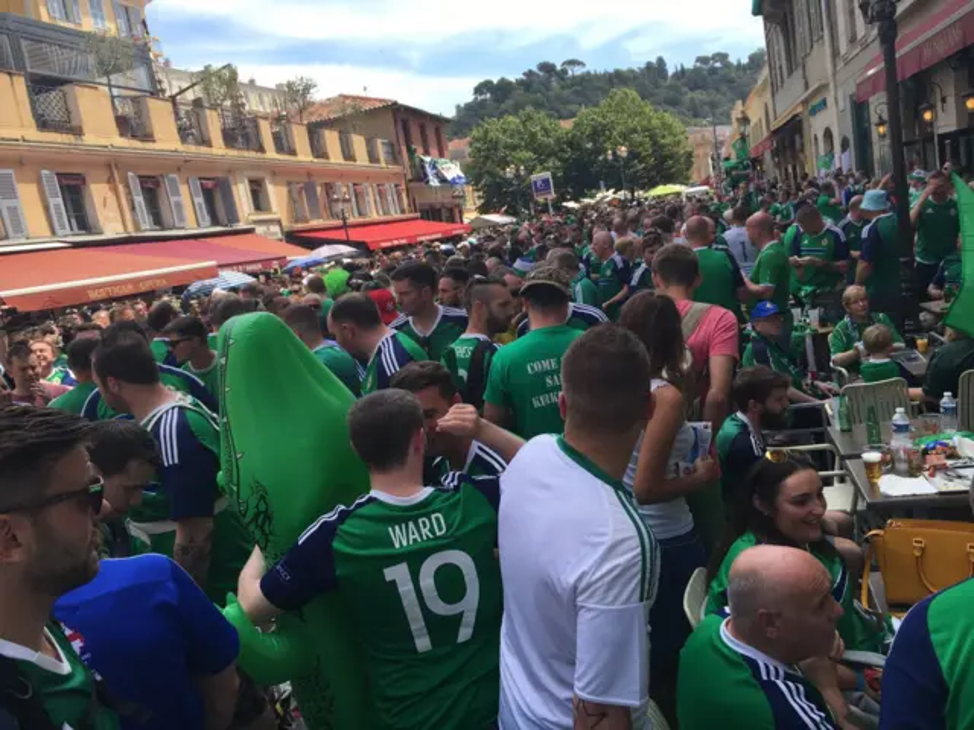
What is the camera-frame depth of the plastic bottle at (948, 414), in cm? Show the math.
Opposite edges: (947, 391), (949, 433)
Physical size across the view ≈ 24.7 cm
Size in the image = √((949 - 947)² + (433 - 391)²) = 42 px
Focal length ≈ 750 px
Depth = focal length × physical size / size in the image = 750 × 24.7 / 42 = 441.1 cm
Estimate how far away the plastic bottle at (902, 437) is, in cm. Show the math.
Opposite edges: (901, 407), (901, 475)
Physical size across the view ≈ 38.6 cm
Size in the image = 475 - 407 = 68 px
Depth = focal length × physical size / size in the image = 750 × 38.6 / 68 = 425.7 cm
